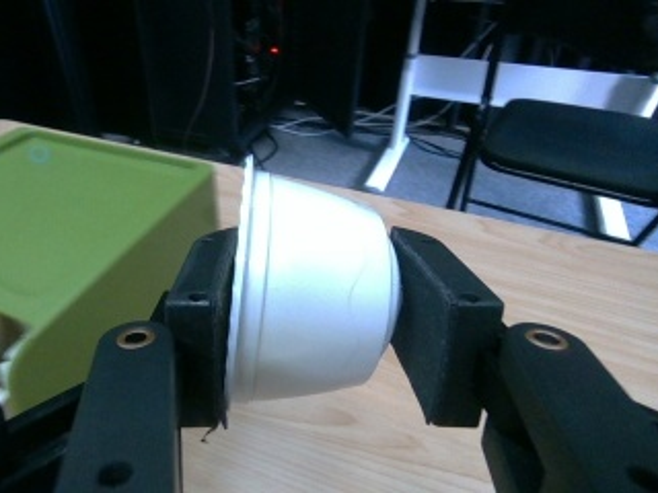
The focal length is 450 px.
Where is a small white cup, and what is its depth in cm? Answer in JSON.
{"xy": [307, 294], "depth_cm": 7.9}
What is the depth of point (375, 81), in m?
2.114
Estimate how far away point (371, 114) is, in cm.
215.3
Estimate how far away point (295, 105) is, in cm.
232.8
